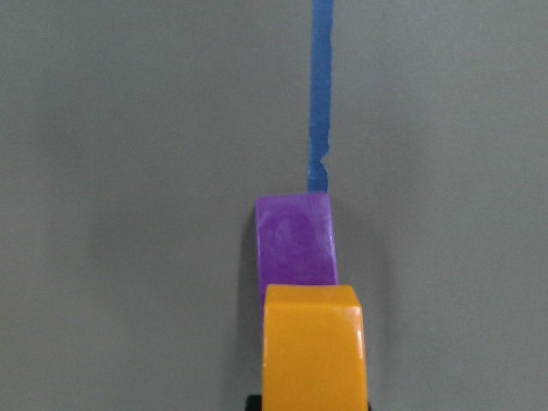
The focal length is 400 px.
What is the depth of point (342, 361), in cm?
12.7
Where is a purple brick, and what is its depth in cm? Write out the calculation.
Location: (295, 243)
Edges: (258, 252), (334, 244)
Size in pixels = sqrt((334 - 258)**2 + (252 - 244)**2) = 76 px
True size ~ 3.3 cm
Depth = focal length * true size / size in pixels = 400 * 3.3 / 76 = 17.4 cm
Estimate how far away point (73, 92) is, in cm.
19.3
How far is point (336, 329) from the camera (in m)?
0.129
